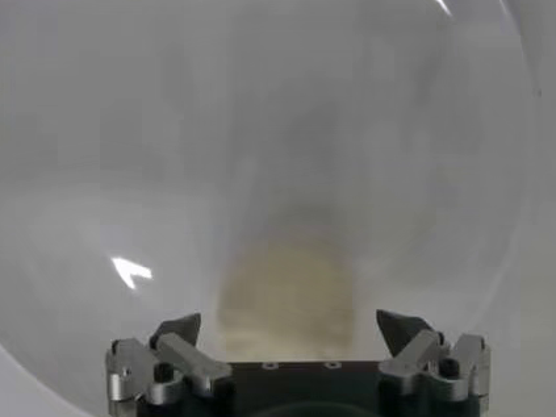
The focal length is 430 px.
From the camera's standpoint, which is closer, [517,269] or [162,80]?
[162,80]

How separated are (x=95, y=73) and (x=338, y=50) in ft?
0.423

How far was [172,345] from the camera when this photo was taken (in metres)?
0.166

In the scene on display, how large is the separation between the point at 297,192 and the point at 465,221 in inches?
3.97

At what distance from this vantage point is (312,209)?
250 mm

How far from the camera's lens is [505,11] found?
0.229 meters

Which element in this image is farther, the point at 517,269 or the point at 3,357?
the point at 517,269

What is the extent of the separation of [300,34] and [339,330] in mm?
171

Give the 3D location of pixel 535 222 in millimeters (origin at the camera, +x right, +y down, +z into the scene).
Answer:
(160, 9, 269)

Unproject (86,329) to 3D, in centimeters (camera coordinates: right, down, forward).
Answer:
(-10.9, 6.9, 24.1)

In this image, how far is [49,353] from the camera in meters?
0.234

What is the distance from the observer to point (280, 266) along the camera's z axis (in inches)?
9.90

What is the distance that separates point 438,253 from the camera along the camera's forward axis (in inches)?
10.15

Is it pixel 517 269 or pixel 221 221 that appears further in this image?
pixel 517 269

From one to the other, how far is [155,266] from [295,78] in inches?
5.11

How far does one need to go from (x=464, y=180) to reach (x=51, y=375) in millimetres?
257

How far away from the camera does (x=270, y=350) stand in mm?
257

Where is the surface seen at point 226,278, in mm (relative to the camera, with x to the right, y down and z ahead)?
(-30, 40, 249)

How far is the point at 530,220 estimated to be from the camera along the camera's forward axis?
268 millimetres

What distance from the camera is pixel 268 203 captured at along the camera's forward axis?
0.808 feet

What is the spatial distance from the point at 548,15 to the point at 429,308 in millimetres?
183
